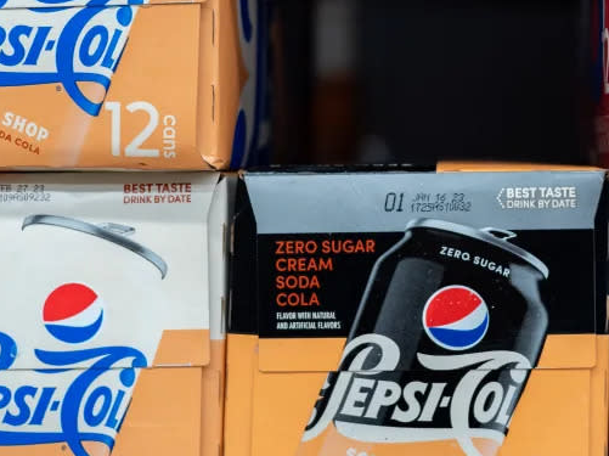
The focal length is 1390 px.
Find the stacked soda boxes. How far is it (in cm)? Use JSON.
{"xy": [419, 341], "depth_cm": 47.1}
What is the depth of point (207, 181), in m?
0.479
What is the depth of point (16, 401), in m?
0.475
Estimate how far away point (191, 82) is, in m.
0.469
